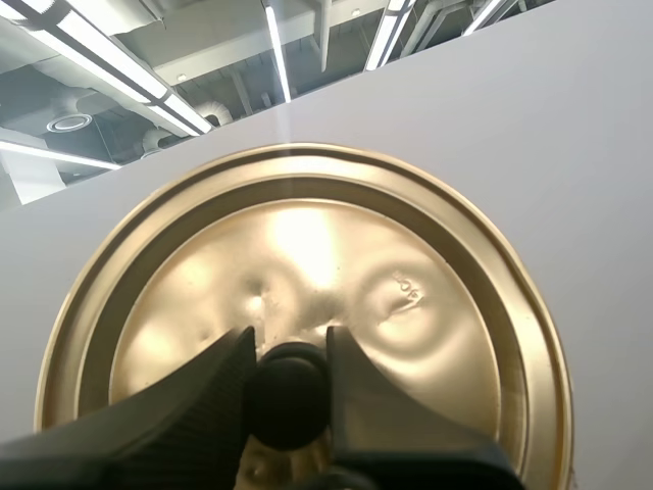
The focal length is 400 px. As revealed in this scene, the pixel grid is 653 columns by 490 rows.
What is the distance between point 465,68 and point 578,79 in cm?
10.5

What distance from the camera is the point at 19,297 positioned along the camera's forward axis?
32.0cm

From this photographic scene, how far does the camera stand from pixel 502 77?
0.37 metres

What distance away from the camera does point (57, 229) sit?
33.5cm

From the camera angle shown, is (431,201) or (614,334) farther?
(614,334)

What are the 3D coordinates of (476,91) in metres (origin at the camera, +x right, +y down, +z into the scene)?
(0.134, -0.142, 0.369)

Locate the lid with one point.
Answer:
(305,266)

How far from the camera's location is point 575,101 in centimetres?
36.2

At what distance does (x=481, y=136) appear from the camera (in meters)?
0.36

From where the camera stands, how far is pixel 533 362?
12.6 centimetres

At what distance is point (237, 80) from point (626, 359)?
7.213ft

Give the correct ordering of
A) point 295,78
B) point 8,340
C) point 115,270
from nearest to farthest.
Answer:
point 115,270, point 8,340, point 295,78

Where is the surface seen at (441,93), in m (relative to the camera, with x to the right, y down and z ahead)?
(0.101, -0.139, 0.369)

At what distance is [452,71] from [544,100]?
88 millimetres

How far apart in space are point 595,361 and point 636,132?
20.5 cm

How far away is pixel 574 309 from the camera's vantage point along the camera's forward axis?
32.1 cm

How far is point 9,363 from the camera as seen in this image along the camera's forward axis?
307 millimetres

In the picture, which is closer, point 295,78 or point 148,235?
point 148,235
